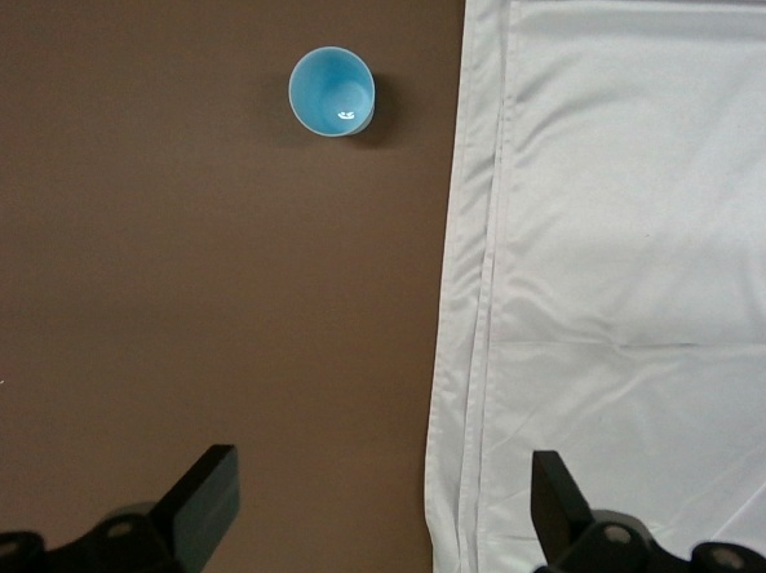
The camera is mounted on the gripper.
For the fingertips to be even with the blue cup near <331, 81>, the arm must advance 366 millimeters.
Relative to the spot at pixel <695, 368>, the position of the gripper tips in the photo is lower.
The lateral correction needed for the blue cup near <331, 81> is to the left.
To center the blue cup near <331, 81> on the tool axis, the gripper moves 78 millimeters left and 237 millimeters up.
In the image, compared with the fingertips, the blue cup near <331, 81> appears higher.
